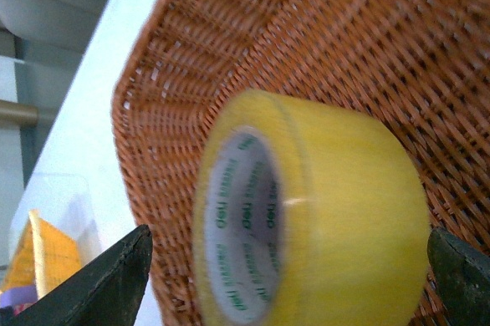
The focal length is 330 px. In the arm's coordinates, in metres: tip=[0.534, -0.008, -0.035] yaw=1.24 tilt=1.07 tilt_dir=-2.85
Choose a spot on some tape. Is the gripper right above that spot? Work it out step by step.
Tape: at (313, 225)
Spot straight below the gripper: (288, 235)
Offset right in the picture ≈ 0.011 m
Offset up in the picture ≈ 0.003 m
Picture right, in the arm's axes = (cos(yaw), sin(yaw)) = (cos(1.24), sin(1.24)) = (0.325, 0.946)
Picture up, in the arm's axes = (-sin(yaw), cos(yaw)) = (-0.946, 0.325)
Move = offset right × picture right + offset up × picture up = 0.011 × (0.325, 0.946) + 0.003 × (-0.946, 0.325) = (0.001, 0.011) m
New position = tip + move = (0.534, -0.008) + (0.001, 0.011) = (0.535, 0.003) m
Distance to move = √(0.001² + 0.011²) = 0.011 m
Lined up (within 0.02 m)? 0.011 < 0.02, so yes
